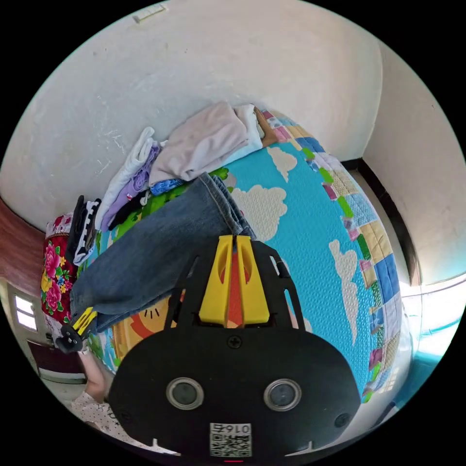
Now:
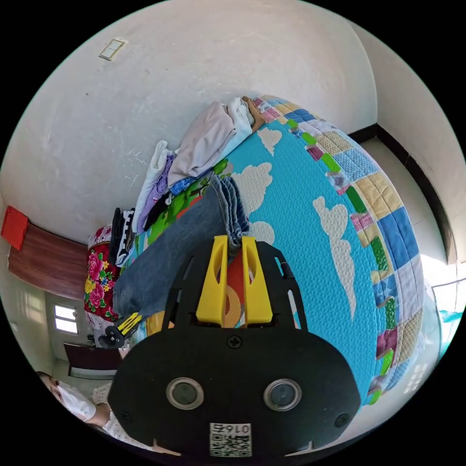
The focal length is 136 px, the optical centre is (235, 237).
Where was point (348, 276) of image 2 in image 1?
[353, 313]
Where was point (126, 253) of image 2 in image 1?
[85, 252]
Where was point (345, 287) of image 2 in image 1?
[350, 321]
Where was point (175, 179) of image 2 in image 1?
[160, 177]
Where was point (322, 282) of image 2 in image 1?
[332, 318]
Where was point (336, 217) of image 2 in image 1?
[348, 262]
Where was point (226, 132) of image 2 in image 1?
[238, 140]
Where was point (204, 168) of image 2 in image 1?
[198, 173]
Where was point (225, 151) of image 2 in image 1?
[228, 160]
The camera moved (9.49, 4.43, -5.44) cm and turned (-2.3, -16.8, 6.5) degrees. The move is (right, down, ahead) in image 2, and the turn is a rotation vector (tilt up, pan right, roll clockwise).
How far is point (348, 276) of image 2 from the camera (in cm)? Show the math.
Match in image 1: (353, 313)
Lens distortion: too large to triangulate
Estimated depth ~ 15.3 cm
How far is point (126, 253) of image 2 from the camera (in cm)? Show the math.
Match in image 1: (85, 252)
Lens distortion: too large to triangulate
Estimated depth ~ 82.8 cm
